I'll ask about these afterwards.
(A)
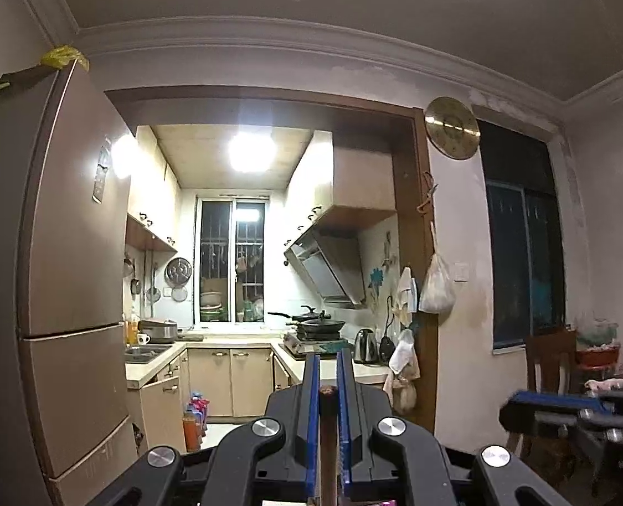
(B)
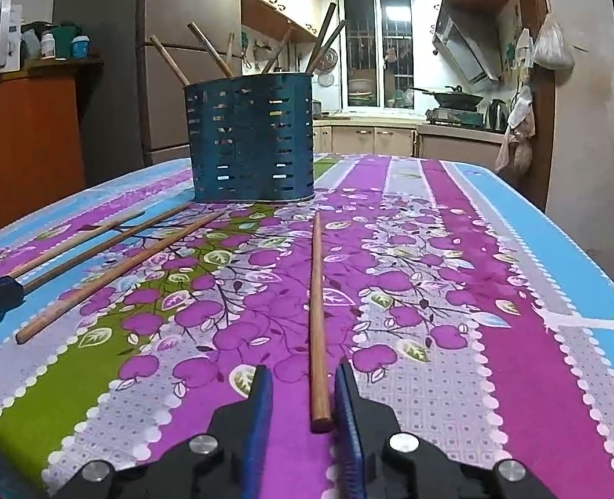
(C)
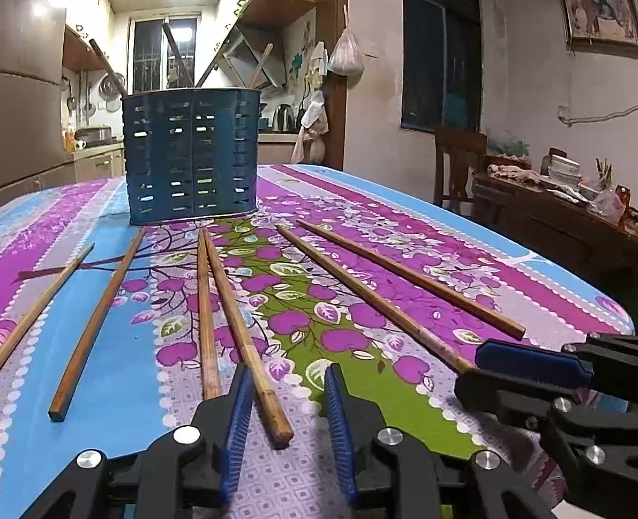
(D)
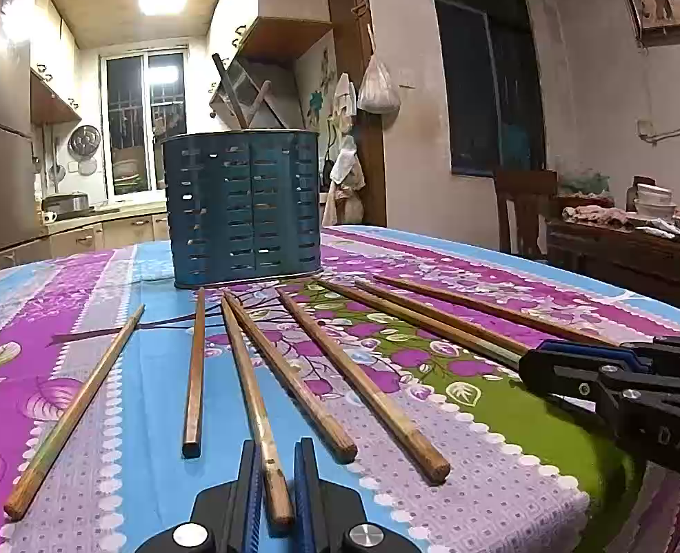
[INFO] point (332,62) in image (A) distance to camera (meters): 1.5
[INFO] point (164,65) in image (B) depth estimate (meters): 1.0
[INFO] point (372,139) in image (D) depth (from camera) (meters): 1.7
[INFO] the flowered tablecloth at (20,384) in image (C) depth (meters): 0.1
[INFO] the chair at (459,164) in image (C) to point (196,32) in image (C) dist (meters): 3.0
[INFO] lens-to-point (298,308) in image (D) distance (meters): 0.3
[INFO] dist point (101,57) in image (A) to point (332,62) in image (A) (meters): 1.2
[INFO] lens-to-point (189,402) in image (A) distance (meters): 2.6
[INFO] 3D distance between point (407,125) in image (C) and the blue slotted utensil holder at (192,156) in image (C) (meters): 1.7
